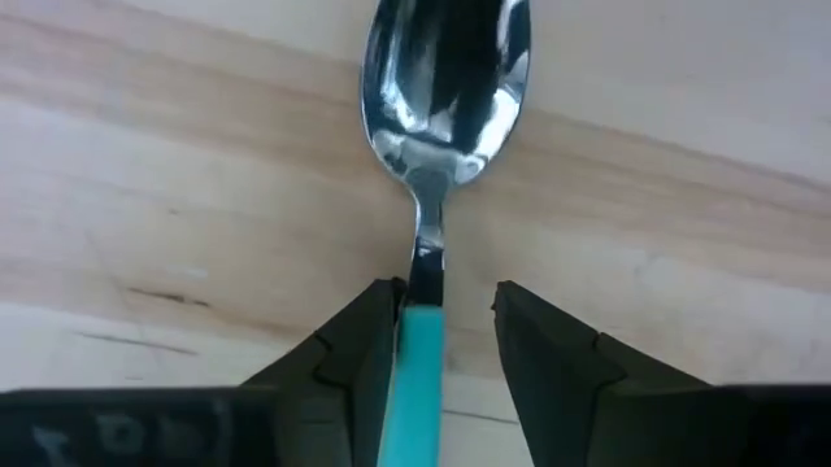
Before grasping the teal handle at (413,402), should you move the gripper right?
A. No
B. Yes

A. No

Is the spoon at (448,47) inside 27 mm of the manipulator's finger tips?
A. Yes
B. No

B. No

